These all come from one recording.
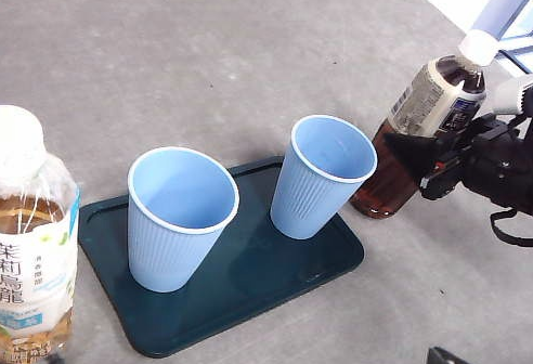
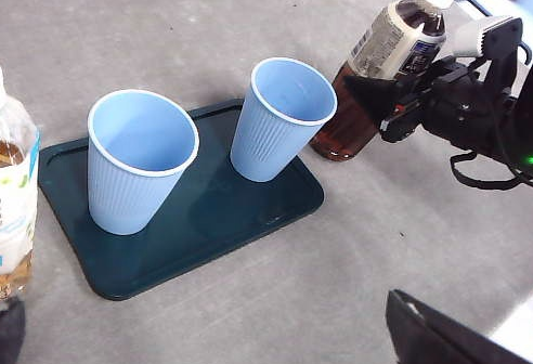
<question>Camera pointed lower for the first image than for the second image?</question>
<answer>no</answer>
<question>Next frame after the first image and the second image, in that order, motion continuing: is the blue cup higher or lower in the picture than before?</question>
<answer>higher</answer>
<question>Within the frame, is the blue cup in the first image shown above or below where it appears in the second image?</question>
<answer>below</answer>
